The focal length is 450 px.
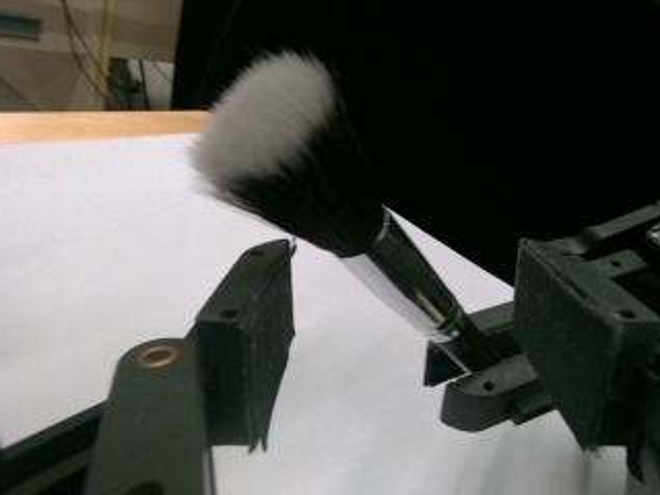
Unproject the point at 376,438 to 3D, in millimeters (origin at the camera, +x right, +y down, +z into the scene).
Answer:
(27, 109, 253)

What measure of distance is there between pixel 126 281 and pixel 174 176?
156 millimetres

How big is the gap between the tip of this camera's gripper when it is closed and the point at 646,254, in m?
0.12

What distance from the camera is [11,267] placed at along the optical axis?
0.27 metres

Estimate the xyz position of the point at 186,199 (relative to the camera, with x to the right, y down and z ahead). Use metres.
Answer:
(-0.122, -0.042, 0.393)

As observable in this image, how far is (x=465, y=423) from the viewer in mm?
131

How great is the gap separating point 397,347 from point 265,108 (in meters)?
0.28

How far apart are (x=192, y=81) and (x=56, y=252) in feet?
4.28

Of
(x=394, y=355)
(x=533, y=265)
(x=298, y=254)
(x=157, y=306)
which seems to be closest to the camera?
(x=533, y=265)

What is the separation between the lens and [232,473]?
21.1 cm

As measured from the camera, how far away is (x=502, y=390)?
4.91 inches

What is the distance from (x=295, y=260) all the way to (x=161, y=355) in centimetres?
30.7

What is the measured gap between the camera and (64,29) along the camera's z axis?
1.37 meters

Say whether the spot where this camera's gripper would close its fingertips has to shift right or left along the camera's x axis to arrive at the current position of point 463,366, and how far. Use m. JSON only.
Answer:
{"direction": "right", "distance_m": 0.023}

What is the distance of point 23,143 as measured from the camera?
41.1 centimetres

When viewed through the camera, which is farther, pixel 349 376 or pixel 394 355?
pixel 394 355

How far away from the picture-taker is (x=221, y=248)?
352mm

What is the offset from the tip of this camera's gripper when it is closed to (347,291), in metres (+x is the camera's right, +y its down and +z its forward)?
(-0.002, 0.028, 0.248)

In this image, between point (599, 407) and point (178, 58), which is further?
point (178, 58)

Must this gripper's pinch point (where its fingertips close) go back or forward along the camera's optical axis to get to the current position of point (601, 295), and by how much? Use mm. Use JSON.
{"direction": "back", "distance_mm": 37}

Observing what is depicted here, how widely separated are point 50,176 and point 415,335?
305 mm

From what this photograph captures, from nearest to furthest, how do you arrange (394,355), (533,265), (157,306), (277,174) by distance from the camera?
(277,174), (533,265), (157,306), (394,355)

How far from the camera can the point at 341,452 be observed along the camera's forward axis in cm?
23.9

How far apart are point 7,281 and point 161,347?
0.24m

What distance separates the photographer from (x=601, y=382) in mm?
72

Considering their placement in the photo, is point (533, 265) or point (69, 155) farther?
point (69, 155)

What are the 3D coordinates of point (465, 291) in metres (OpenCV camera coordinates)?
(0.130, 0.042, 0.422)
